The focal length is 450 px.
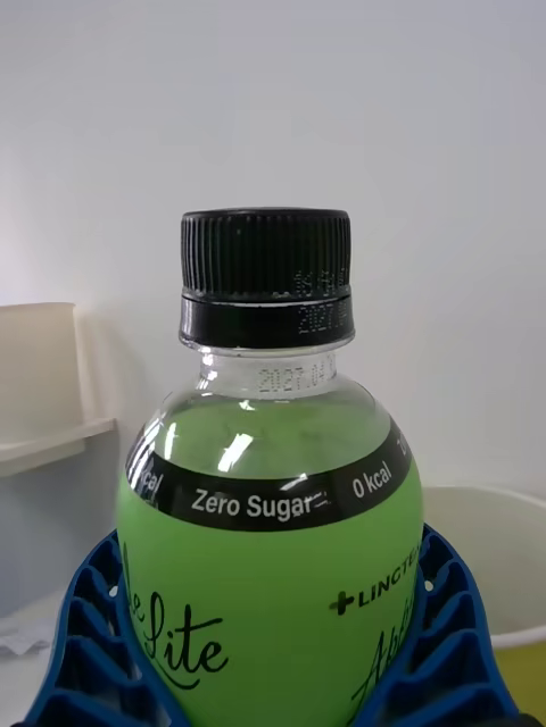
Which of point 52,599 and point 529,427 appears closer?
point 529,427

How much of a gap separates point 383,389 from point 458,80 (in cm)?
27.4

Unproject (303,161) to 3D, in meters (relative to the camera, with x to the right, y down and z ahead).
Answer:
(0.033, -0.212, 0.464)

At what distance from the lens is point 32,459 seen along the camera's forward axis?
2.511ft

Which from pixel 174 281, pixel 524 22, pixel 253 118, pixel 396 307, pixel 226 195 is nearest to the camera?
pixel 524 22

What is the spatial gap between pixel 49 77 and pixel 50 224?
246mm

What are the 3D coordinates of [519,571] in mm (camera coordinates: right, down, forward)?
(201, 169, 359)

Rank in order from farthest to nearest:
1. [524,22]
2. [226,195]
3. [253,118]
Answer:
[226,195]
[253,118]
[524,22]

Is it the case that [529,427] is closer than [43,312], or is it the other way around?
[529,427]

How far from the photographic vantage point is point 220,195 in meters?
0.556

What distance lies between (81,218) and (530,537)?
0.800 meters

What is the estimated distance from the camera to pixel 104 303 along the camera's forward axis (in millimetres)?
797

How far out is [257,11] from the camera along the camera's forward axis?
46.6 centimetres

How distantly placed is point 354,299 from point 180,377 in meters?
0.341

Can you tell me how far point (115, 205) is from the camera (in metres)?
0.715

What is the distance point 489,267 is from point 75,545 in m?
1.115

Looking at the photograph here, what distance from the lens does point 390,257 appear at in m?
0.420

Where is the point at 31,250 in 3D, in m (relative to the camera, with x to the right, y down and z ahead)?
(-0.498, -0.237, 0.918)

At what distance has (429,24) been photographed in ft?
1.180

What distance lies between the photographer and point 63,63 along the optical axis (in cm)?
72.2

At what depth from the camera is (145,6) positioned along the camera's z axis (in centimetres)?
57.6

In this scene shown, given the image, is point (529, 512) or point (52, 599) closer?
point (529, 512)

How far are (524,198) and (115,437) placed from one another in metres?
0.775
